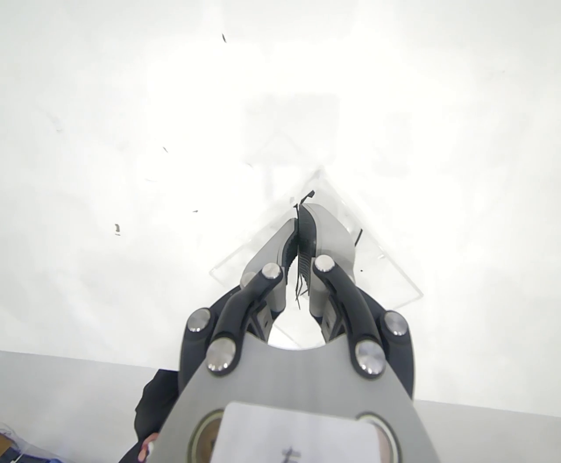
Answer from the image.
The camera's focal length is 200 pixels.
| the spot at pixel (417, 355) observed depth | 0.20 m. |
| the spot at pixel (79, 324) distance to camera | 0.23 m. |
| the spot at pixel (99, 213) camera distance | 0.16 m. |
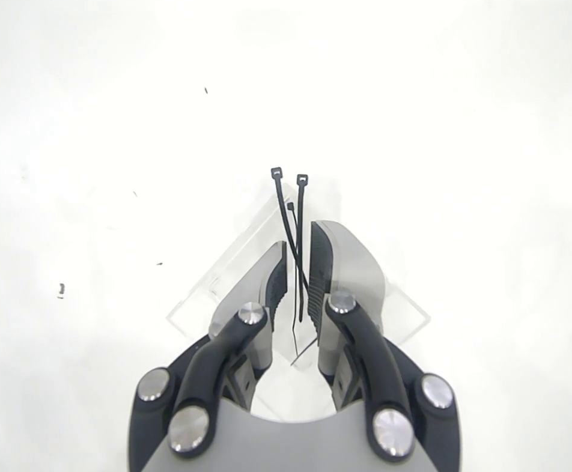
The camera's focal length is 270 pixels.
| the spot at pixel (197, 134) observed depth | 0.16 m. |
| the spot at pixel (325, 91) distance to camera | 0.15 m. |
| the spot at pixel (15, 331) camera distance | 0.20 m. |
